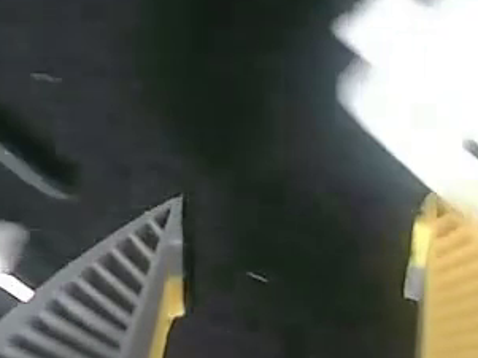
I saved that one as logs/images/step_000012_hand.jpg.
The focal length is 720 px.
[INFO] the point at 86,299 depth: 0.102 m
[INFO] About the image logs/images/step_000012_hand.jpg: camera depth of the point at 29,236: 0.134 m
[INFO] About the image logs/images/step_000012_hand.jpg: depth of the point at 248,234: 0.135 m
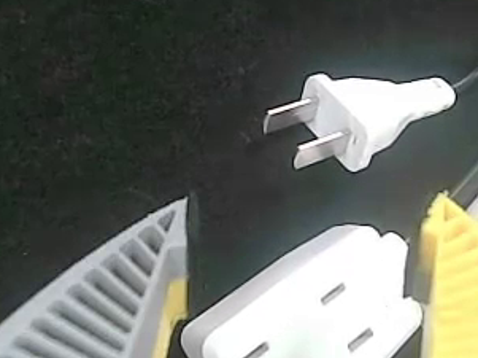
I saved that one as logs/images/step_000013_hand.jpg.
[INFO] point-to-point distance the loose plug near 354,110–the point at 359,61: 0.022 m
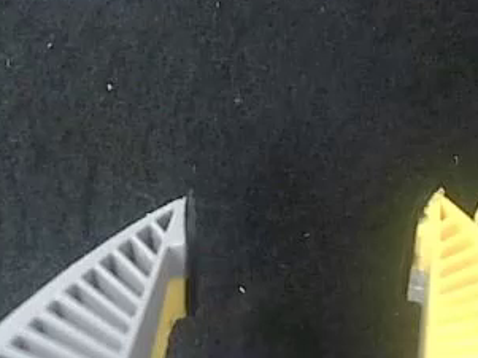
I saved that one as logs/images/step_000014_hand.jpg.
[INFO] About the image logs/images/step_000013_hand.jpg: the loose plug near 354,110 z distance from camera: 0.158 m
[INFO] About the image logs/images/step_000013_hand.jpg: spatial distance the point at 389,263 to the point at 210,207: 0.042 m
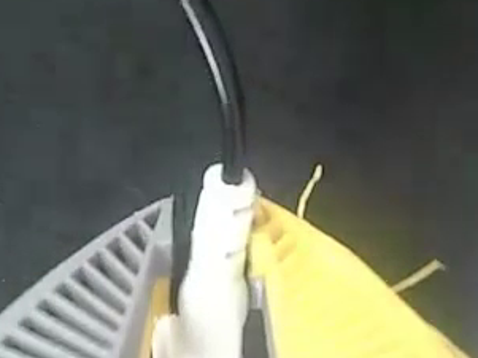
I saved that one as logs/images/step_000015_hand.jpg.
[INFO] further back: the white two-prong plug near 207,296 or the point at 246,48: the point at 246,48
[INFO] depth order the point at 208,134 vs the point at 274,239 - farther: the point at 208,134
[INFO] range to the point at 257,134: 0.177 m
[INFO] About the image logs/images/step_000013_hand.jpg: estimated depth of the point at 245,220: 0.166 m
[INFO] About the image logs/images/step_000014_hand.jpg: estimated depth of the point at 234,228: 0.164 m
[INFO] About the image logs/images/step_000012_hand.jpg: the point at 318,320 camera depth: 0.145 m
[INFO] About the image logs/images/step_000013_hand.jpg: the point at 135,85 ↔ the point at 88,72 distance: 0.010 m
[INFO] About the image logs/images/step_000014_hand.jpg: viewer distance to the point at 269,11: 0.175 m
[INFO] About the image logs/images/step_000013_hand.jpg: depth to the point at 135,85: 0.158 m
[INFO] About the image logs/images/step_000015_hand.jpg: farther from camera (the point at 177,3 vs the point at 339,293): the point at 177,3
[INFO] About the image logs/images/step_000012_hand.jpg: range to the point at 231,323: 0.145 m
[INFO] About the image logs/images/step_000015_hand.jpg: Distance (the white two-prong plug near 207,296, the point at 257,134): 0.062 m
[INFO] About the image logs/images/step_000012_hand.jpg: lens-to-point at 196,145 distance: 0.125 m
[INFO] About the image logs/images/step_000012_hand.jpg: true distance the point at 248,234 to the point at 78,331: 0.045 m
